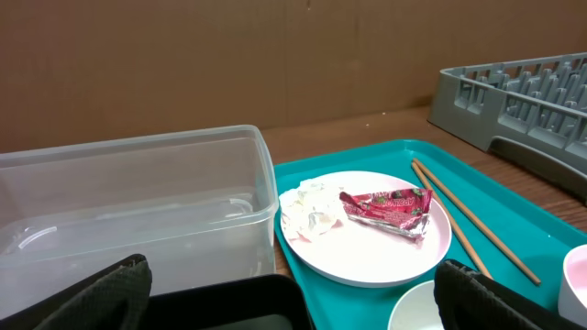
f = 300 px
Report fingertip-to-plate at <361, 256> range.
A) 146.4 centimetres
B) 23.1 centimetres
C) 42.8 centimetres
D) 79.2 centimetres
B
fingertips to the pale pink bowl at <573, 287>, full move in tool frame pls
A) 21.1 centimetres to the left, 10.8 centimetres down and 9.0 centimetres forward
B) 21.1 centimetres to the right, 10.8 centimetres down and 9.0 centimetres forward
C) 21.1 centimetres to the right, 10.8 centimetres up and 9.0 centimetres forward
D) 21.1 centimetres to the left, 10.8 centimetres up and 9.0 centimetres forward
B
